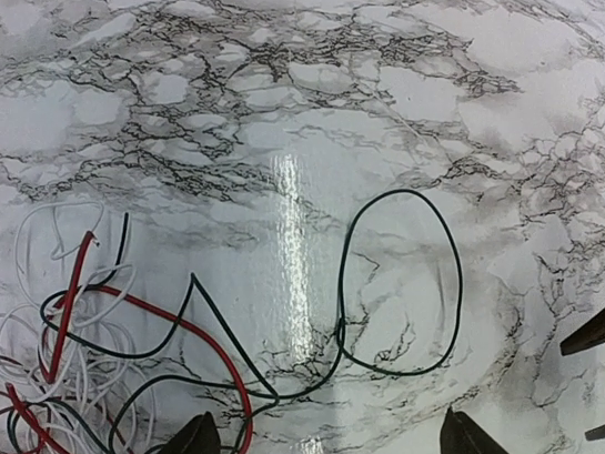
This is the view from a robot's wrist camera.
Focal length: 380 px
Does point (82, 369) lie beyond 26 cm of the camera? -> no
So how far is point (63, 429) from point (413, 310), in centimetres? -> around 19.6 cm
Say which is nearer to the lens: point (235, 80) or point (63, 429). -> point (63, 429)
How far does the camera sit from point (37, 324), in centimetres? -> around 15.8 cm
